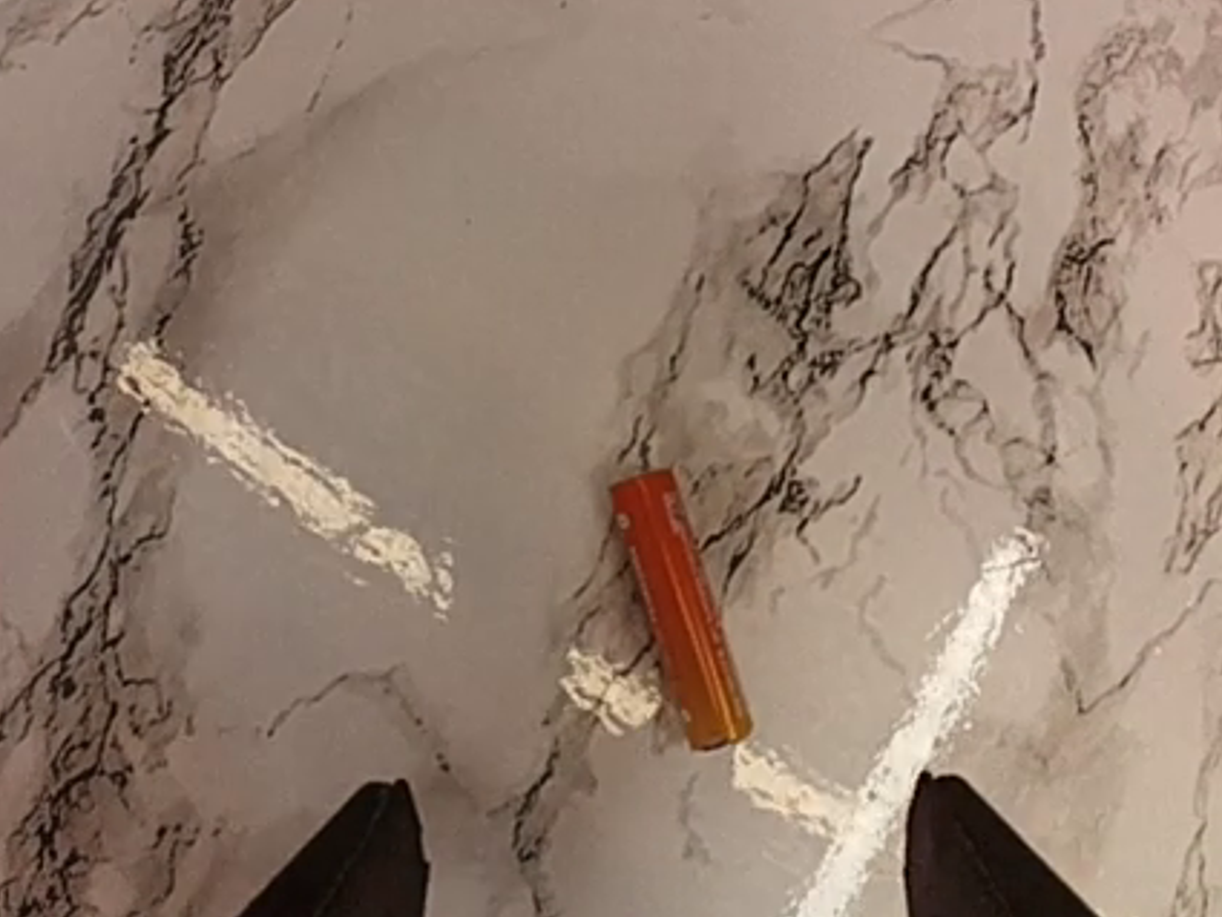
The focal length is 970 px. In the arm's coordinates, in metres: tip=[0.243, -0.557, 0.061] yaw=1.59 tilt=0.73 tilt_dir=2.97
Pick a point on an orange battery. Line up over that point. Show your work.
Orange battery: at (651, 515)
Going straight down, the gripper lands at: (612, 766)
Error right in the picture ≈ 0.005 m
Error up in the picture ≈ 0.039 m
Picture right, in the arm's axes = (cos(yaw), sin(yaw)) = (cos(1.59), sin(1.59)) = (-0.019, 1.000)
Picture up, in the arm's axes = (-sin(yaw), cos(yaw)) = (-1.000, -0.019)
Move = error right · picture right + error up · picture up = 0.005 · (-0.019, 1.000) + 0.039 · (-1.000, -0.019) = (-0.039, 0.004) m
Goal = tip + move = (0.243, -0.557) + (-0.039, 0.004) = (0.204, -0.553) m
Length of the move = √((-0.039)² + 0.004²) = 0.039 m
Lined up before the move (within 0.02 m)? 0.039 ≥ 0.02, so no
